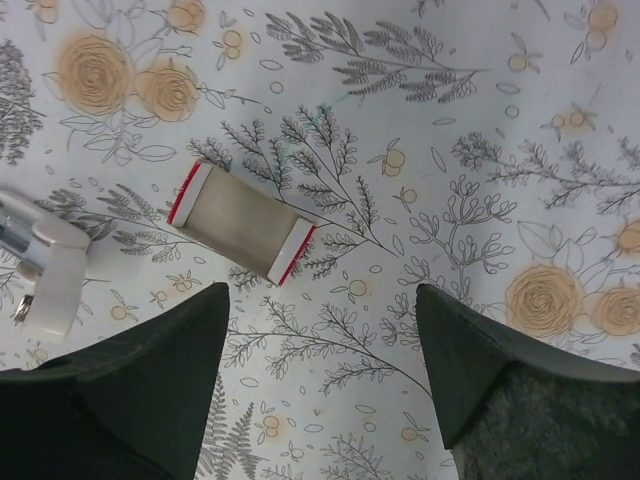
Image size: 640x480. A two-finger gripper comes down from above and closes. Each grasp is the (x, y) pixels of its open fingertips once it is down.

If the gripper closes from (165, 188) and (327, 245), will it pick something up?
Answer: Yes

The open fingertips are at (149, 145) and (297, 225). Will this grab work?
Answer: No

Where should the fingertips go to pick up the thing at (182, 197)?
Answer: [[168, 190], [320, 255]]

